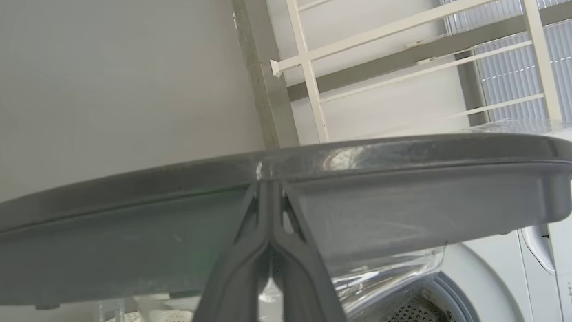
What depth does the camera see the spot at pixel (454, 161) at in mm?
129 mm
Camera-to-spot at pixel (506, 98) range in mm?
1034 mm
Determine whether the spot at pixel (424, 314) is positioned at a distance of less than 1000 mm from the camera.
yes
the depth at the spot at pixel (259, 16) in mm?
1154 mm
